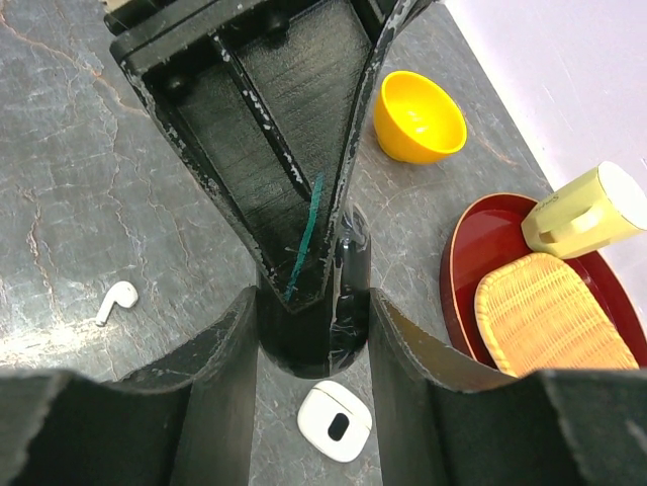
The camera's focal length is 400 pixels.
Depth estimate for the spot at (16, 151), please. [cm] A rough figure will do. 28 centimetres
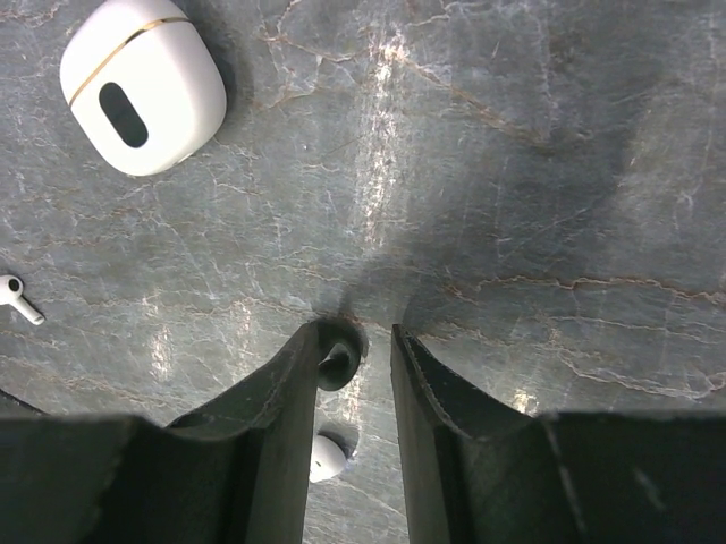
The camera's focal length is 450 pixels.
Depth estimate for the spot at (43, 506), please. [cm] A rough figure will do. 3 centimetres
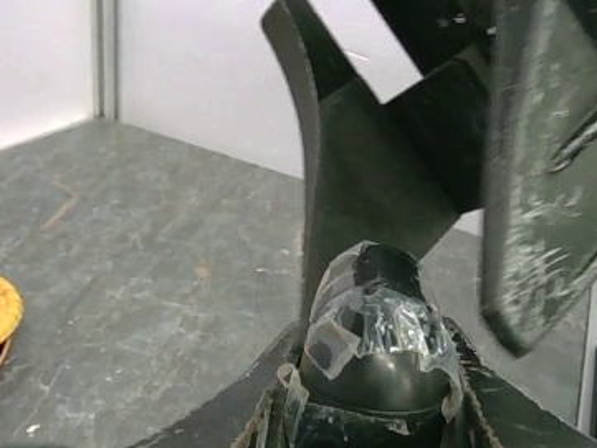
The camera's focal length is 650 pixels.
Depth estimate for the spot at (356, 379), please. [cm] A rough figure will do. 10 centimetres
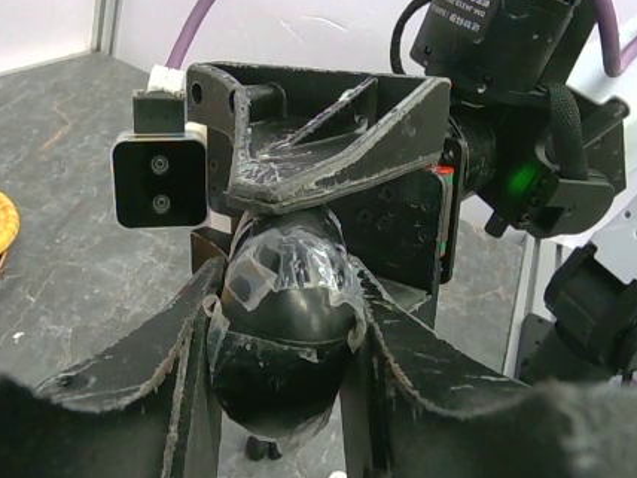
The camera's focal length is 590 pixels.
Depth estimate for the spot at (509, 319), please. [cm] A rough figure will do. 64 centimetres
